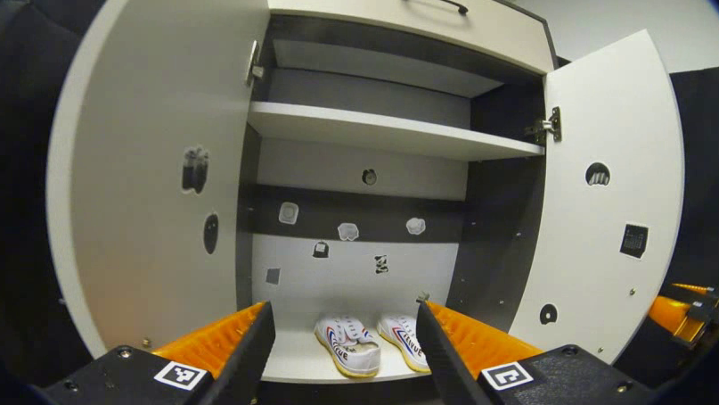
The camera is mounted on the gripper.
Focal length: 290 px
Please tell me the depth of the shoe cabinet at pixel (392,132) as seen from the camera. Report lengths in centimetres. Roughly is fine.
about 40cm
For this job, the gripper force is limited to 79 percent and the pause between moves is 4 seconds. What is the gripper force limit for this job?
79 percent
i need the depth for the bottom shelf at pixel (298,364)
Report lengths in centimetres. Roughly is fine.
about 38cm
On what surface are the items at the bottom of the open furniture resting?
They are resting on a white shelf inside the open cabinet.
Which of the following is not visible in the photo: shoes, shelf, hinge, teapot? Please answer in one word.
Teapot
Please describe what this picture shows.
The picture shows an open cabinet with a pair of white shoes at the bottom, various stickers on its doors and back panel, and black and orange gripper parts in the foreground.
